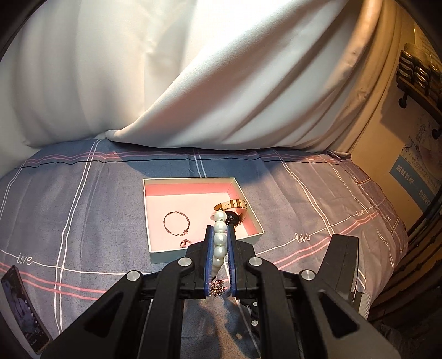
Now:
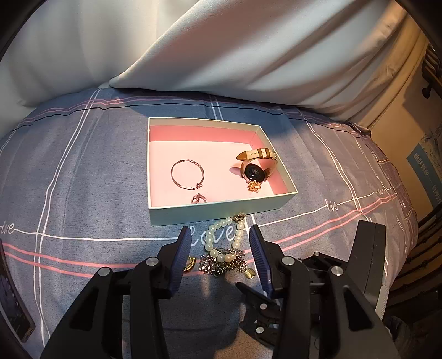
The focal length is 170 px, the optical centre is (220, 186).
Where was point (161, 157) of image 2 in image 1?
[155, 210]
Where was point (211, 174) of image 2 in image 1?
[195, 222]
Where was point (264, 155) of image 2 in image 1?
[235, 205]
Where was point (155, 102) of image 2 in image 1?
[147, 158]
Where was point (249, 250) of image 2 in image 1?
[226, 280]
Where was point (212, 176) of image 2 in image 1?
[196, 223]
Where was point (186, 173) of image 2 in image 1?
[175, 222]
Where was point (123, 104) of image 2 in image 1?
[119, 159]
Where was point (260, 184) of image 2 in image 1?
[235, 227]
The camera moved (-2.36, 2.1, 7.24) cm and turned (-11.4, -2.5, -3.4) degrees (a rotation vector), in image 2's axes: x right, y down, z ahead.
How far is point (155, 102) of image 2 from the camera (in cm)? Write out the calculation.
Match in image 1: (147, 158)
Lens distortion: too large to triangulate
Depth by eye ≈ 32.5 cm
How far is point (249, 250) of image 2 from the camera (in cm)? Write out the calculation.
Match in image 1: (226, 280)
Lens distortion: too large to triangulate
Depth by eye ≈ 21.2 cm
